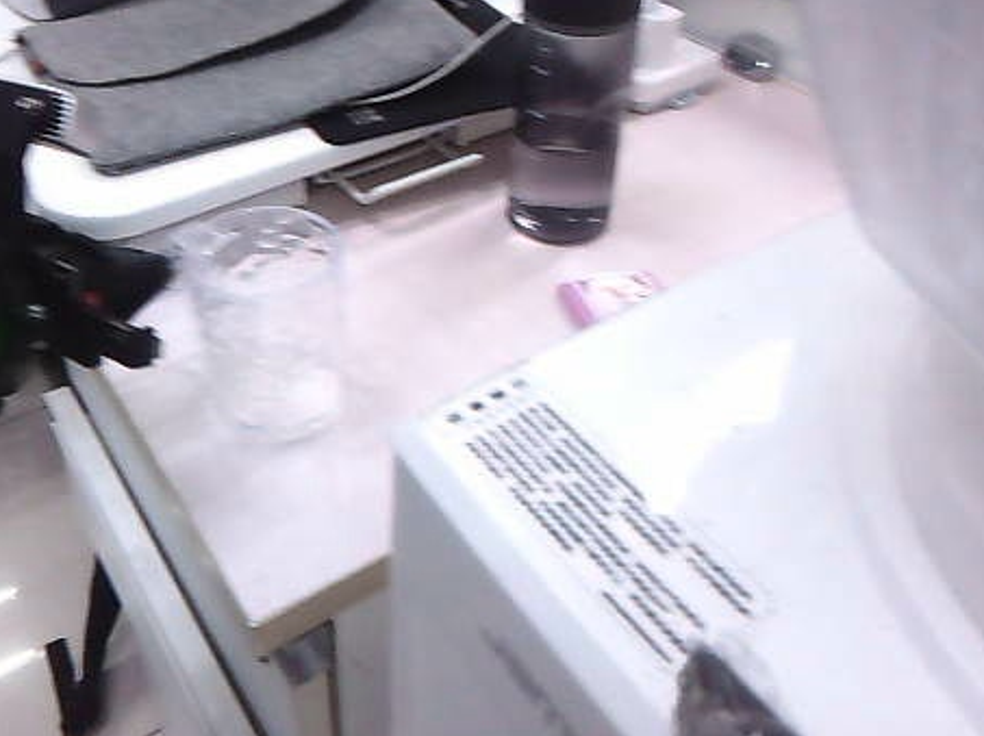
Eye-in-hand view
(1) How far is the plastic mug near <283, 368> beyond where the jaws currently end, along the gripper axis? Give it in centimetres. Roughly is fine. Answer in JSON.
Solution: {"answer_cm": 32}
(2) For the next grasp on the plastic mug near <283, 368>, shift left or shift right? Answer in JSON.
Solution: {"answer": "left"}
